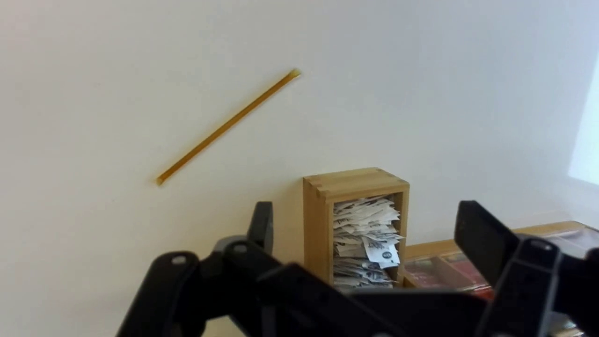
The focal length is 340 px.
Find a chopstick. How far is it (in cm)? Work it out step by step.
Pixel: (228, 127)
Edges: (156, 183), (298, 70)
Span in pixels = √((298 − 156)² + (183 − 70)²) = 181 px
Physical span ≈ 16.7 cm
Depth = focal length × physical span ÷ span in pixels = 340 × 16.7 ÷ 181 = 31.4 cm
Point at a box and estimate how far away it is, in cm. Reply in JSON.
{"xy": [353, 182], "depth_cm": 33.9}
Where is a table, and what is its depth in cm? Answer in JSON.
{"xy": [116, 84], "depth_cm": 28.0}
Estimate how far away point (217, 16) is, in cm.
29.0
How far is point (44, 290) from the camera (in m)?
0.306
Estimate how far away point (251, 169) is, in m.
0.338
